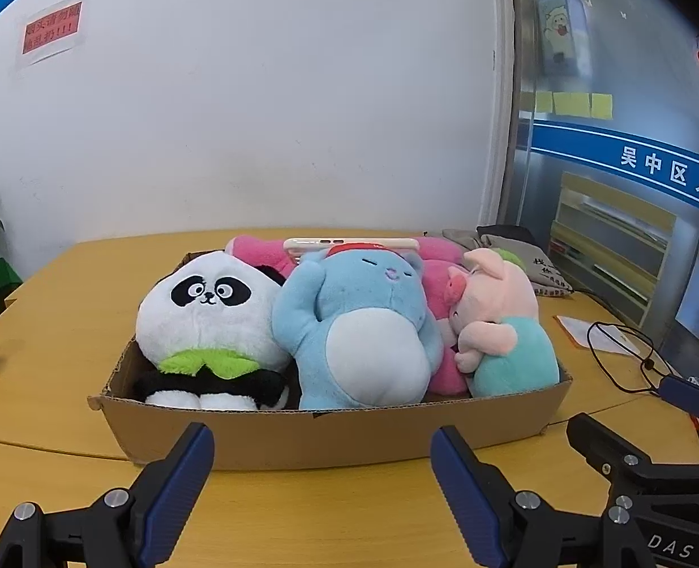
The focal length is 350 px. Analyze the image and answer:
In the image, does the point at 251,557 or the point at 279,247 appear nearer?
the point at 251,557

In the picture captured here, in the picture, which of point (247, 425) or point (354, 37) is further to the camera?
point (354, 37)

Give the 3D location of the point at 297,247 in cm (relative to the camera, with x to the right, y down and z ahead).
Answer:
(-5.3, -3.9, 36.0)

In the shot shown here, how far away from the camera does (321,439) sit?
9.81 inches

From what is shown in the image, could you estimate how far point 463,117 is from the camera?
2.973 ft

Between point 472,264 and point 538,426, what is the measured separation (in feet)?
0.621

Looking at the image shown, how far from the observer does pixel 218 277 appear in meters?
0.307

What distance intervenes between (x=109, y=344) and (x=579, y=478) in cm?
62.8

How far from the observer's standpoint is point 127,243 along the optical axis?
0.811 m

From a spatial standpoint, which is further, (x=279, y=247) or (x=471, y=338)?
(x=279, y=247)

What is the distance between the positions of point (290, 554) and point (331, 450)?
93 millimetres

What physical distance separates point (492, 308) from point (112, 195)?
0.998 m

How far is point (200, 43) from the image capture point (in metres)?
0.696

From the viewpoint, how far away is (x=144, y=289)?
0.571 meters

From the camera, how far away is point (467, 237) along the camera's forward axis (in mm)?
873

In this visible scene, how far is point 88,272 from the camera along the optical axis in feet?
2.075

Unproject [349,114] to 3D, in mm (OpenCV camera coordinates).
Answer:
(8, -462, 859)

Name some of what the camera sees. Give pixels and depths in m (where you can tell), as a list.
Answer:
- black-and-white plush panda (206, 326): 0.276 m
- yellow wooden bench (308, 552): 0.199 m
- bright pink plush (438, 275)
- shallow brown cardboard box (320, 439): 0.249 m
- teal outfit (524, 362): 0.292 m
- light-blue plush bear (359, 332): 0.278 m
